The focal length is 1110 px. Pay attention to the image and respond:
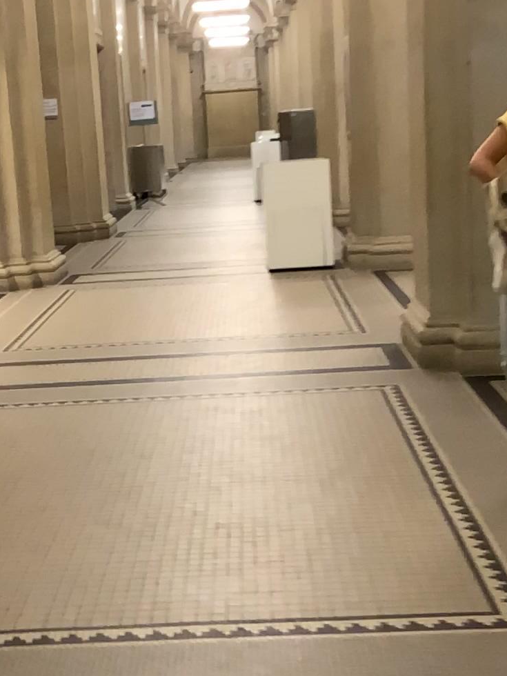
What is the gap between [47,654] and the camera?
3015 millimetres

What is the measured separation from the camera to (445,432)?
15.9 feet

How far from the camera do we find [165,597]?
3.34 metres

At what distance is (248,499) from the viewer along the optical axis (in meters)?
4.13

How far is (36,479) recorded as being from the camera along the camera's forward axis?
445cm

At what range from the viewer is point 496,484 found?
13.8 ft

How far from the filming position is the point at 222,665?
293cm

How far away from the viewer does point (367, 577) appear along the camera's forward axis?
11.3 ft
